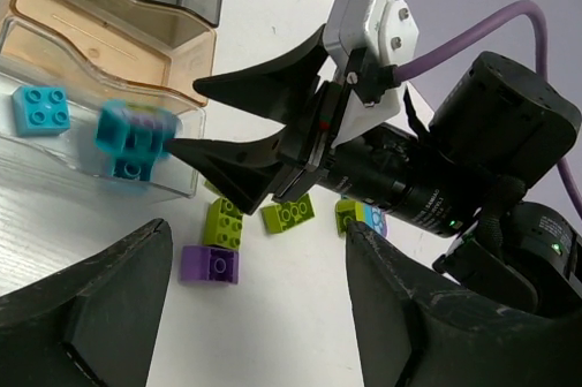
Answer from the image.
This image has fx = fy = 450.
**Is the purple lego seen at (206,264) too wide for the jaws at an opening of 7 centimetres? (yes/no)**
no

**Which vertical direction in the frame gets the teal-blue lego seen at (40,106) over to the purple lego seen at (206,264)?**
down

**left or right: which way does the purple lego seen at (206,264) go to reach the teal-blue lego seen at (40,106)?**
left

